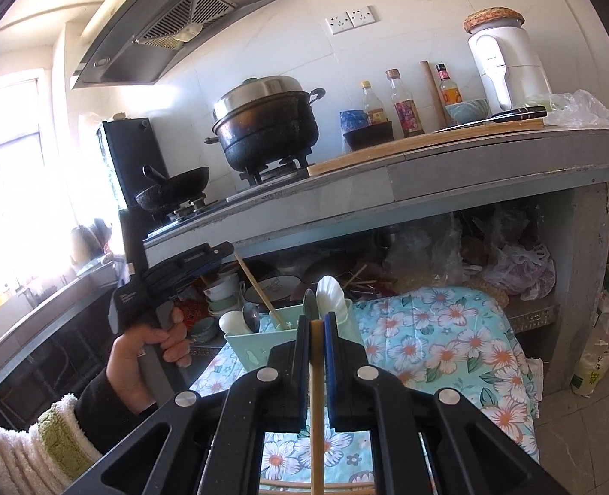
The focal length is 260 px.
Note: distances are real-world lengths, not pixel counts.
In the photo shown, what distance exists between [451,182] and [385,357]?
0.29m

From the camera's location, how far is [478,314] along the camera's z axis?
0.37m

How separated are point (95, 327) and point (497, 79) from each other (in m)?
1.98

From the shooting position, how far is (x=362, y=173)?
1.266 feet

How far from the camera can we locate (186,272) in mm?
240

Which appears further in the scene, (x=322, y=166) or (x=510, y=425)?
(x=322, y=166)

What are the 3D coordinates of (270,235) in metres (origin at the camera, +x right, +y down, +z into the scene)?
(-0.062, -0.023, 0.478)

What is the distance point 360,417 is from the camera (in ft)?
0.20

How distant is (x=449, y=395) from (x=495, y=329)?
39.2 cm

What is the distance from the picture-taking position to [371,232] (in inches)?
36.52

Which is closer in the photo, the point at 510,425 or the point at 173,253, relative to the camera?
the point at 510,425

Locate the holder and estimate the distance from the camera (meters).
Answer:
(253, 347), 0.339 meters

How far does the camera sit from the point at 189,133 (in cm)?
109.7

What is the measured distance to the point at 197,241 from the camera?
21.50 inches

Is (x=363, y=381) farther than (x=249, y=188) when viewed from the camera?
No

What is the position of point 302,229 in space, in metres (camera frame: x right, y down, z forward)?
(-0.004, -0.032, 0.454)

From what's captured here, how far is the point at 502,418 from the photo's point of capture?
0.20m

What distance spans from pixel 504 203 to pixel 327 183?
507 mm
